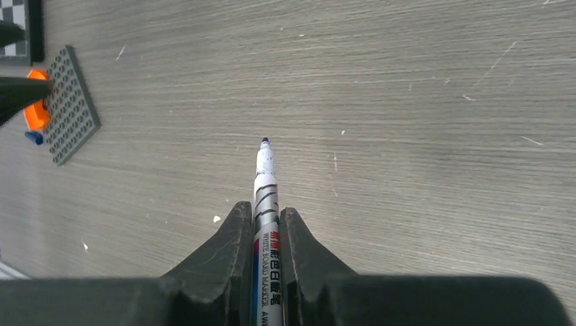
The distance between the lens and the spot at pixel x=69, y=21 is 0.510 metres.
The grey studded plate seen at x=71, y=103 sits 0.512 metres from the camera.
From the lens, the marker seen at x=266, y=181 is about 0.157 metres away.
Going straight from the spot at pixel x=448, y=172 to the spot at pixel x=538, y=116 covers 0.065 metres.
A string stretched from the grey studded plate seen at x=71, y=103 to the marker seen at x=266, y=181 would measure 0.468 metres.
